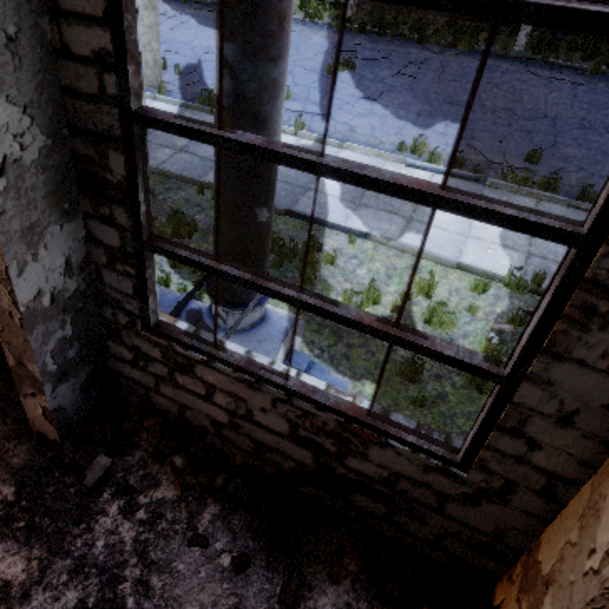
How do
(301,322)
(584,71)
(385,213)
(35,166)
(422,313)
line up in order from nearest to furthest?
(35,166) → (301,322) → (422,313) → (385,213) → (584,71)

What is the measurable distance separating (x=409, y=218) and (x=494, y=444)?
6686mm

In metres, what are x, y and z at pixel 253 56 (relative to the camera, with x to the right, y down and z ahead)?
(-0.39, -1.86, 3.87)

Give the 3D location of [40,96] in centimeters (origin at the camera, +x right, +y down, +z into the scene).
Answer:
(-177, -141, 331)

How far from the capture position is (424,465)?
4333mm

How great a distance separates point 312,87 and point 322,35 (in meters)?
4.90

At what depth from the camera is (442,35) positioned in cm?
1829

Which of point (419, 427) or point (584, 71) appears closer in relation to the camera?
point (419, 427)

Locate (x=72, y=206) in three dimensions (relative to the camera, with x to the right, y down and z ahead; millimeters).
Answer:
(-1850, -785, 4014)

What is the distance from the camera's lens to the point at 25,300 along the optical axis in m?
3.89

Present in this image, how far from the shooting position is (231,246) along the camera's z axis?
508 centimetres

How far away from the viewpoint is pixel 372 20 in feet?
64.1

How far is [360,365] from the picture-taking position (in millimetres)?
7280

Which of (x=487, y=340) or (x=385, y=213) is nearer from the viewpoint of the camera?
(x=487, y=340)

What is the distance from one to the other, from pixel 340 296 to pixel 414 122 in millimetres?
6945

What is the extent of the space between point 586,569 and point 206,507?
2.99m

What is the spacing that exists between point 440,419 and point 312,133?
7793 mm

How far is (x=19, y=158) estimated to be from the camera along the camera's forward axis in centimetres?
332

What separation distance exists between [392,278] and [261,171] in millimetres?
4524

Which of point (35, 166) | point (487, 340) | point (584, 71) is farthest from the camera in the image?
point (584, 71)

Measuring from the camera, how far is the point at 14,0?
2.86 m

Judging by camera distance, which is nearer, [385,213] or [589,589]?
[589,589]

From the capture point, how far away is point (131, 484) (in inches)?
198
